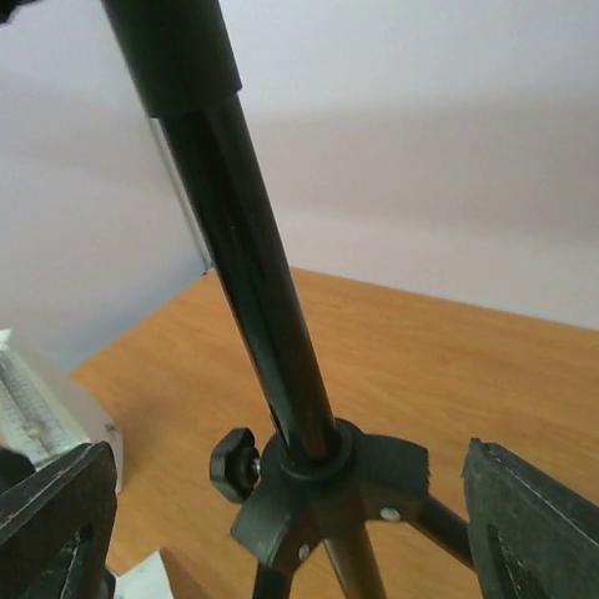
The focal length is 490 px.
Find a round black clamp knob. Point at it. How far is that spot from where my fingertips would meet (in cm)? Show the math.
Where the fingertips would meet: pixel (289, 470), depth ≈ 9.5 cm
Round black clamp knob: pixel (235, 456), depth ≈ 18.1 cm
Forward = object depth - fingertip depth = 18.1 - 9.5 = 8.6 cm
Right of the fingertips ≈ -1.9 cm
Down from the fingertips ≈ 2.5 cm
Distance = √(forward² + right² + down²) = √(8.6² + (-1.9)² + 2.5²) = 9.2 cm
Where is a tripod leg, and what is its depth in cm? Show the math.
Pixel: (352, 555)
Edges: (337, 574), (375, 561)
Size in the image = √((375 - 337)² + (574 - 561)²) = 40 px
Actual size ≈ 1.6 cm
Distance from the camera = focal length × actual size / size in the image = 490 × 1.6 / 40 = 19.6 cm
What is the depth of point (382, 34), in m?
0.524
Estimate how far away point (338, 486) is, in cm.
15.8
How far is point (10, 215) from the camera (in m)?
0.716
